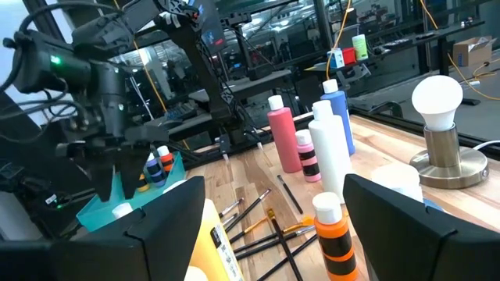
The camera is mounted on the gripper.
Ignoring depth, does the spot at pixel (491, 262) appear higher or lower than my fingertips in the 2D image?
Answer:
Lower.
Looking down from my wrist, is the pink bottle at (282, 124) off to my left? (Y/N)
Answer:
N.
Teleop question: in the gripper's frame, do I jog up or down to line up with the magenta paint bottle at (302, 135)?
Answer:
Down.
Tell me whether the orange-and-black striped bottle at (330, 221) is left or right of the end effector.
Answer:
Right.
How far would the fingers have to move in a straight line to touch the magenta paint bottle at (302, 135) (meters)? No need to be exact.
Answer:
0.36 m.
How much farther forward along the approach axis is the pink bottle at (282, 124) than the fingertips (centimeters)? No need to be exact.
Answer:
40 cm.
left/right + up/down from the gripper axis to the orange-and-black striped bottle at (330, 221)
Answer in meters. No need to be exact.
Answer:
0.06 m to the right; 0.11 m down.
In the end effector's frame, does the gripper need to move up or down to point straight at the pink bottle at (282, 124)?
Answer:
Down.
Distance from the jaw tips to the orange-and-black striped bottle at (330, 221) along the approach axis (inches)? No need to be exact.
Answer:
4 in.
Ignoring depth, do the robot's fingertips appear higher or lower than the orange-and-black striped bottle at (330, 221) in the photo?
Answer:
Higher.
